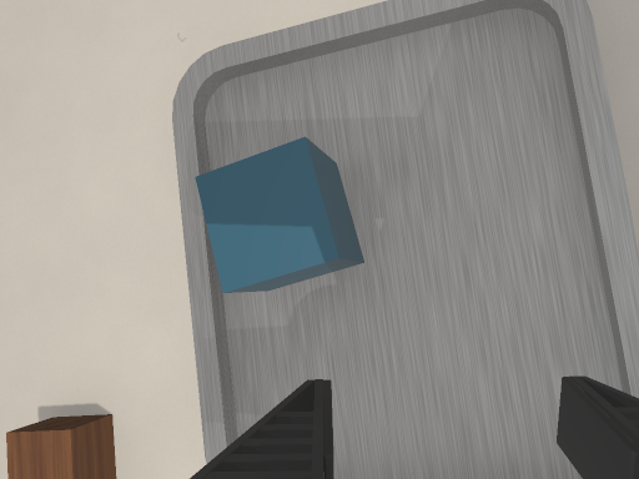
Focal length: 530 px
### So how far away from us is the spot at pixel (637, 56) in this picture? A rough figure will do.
~13 cm.

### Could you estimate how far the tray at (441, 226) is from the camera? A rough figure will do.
~14 cm.

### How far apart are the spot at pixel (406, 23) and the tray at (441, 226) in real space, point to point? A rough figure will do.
~5 cm.

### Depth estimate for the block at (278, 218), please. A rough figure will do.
~12 cm.

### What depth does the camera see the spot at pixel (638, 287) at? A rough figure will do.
~12 cm.

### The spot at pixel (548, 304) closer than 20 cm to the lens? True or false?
True.

